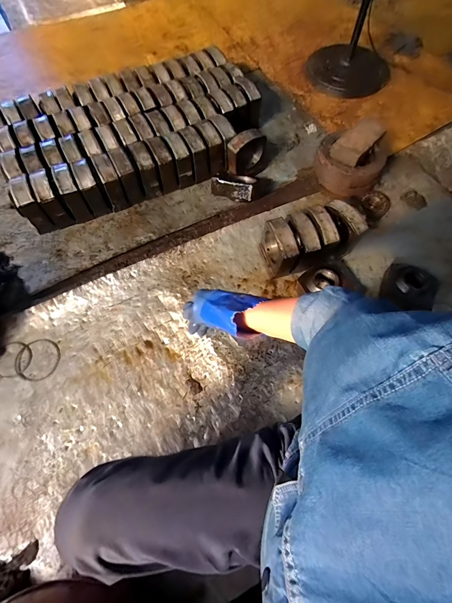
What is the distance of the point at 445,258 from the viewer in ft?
3.92

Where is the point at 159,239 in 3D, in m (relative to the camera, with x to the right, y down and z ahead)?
(-0.261, -0.240, 1.173)

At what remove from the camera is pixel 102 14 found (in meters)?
1.95

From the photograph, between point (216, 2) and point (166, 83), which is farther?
point (216, 2)

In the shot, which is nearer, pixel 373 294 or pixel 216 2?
pixel 373 294

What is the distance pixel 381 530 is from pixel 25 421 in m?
1.01

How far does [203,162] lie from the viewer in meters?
1.24

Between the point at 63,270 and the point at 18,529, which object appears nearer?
the point at 18,529

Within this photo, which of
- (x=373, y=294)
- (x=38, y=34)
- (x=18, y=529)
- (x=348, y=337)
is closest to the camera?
(x=348, y=337)

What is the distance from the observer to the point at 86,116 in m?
1.26

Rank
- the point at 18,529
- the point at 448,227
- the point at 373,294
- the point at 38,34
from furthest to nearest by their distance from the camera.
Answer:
the point at 38,34
the point at 448,227
the point at 373,294
the point at 18,529

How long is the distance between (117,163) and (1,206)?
22.18 inches

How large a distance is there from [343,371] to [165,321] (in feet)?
2.78

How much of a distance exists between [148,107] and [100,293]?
842 mm

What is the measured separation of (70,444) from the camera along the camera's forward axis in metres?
0.88

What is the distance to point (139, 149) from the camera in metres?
1.17

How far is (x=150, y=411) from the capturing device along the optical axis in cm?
92.0

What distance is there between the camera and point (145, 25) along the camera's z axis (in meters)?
1.86

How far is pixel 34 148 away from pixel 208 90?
30.04 inches

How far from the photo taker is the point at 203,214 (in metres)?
1.23

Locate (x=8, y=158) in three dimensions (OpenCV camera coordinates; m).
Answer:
(-0.822, -0.541, 1.141)

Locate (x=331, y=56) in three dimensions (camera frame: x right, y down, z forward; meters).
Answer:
(0.555, -1.291, 1.587)

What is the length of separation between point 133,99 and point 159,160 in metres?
0.41
